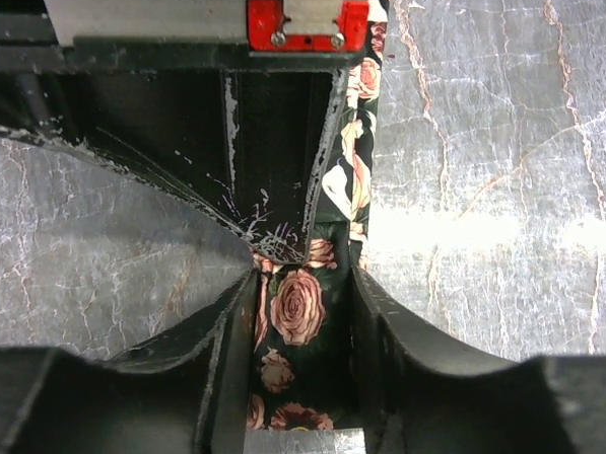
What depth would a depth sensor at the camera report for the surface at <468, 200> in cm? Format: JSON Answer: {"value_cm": 16.8}
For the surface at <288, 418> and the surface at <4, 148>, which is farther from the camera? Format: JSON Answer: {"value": "surface at <4, 148>"}
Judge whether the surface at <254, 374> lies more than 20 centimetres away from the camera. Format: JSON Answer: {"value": false}
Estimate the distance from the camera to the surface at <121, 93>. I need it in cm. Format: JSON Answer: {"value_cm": 9.0}
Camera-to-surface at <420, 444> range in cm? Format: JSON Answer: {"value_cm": 6.2}
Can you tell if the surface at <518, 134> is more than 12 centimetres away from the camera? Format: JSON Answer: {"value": true}
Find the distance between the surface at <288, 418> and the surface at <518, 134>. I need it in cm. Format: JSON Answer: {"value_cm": 15.1}
